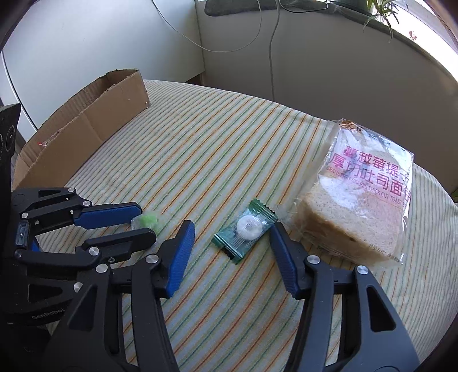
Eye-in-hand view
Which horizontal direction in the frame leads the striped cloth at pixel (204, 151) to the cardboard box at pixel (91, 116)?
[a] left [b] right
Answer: [a] left
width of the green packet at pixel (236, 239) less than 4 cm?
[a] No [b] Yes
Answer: [b] Yes
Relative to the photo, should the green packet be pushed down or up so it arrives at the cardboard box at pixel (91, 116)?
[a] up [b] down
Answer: [a] up
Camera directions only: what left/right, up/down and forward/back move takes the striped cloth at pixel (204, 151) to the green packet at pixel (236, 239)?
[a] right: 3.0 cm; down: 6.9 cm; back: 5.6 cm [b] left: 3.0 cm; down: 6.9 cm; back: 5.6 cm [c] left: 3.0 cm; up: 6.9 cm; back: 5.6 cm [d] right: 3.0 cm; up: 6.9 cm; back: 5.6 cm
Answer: [a] right: 3.0 cm; down: 6.9 cm; back: 5.6 cm
